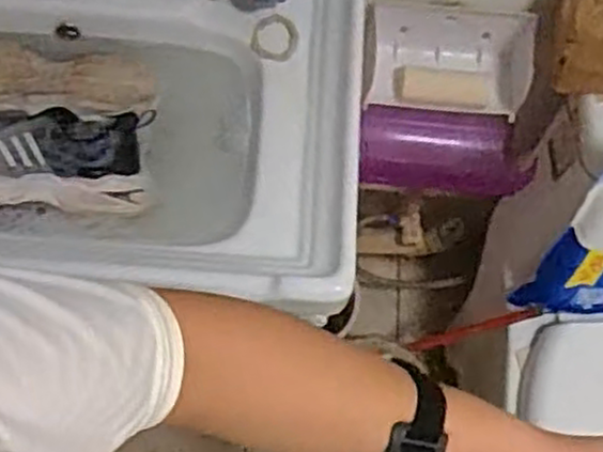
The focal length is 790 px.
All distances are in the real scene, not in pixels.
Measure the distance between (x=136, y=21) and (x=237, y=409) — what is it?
0.65 m

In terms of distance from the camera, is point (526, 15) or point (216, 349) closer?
point (216, 349)

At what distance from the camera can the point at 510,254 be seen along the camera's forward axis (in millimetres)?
1395

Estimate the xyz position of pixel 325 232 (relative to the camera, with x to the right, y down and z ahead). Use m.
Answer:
(0.025, 0.008, 0.840)

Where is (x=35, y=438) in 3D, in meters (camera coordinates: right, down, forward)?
(-0.114, 0.091, 0.326)

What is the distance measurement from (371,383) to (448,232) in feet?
3.24

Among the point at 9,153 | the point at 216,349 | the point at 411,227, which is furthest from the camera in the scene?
the point at 411,227

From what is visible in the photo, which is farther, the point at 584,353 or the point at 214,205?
the point at 584,353

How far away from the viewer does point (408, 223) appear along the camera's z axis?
4.612ft

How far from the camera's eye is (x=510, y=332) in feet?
3.89

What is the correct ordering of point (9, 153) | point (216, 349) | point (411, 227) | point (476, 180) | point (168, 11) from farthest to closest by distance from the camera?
1. point (411, 227)
2. point (476, 180)
3. point (168, 11)
4. point (9, 153)
5. point (216, 349)

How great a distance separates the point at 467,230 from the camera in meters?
1.39

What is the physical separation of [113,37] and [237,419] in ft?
2.12

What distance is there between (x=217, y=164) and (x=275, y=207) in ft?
0.29

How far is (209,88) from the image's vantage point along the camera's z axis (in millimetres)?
925

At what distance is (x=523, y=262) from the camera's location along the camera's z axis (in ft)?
4.57

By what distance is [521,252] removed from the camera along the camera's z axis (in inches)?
54.60

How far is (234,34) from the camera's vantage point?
0.93m

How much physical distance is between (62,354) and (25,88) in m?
0.62

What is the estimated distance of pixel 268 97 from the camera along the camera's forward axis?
0.92 meters

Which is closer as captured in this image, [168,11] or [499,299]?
[168,11]

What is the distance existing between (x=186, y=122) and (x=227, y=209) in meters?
0.12

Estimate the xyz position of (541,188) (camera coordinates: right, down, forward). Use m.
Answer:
(0.392, -0.058, 1.321)
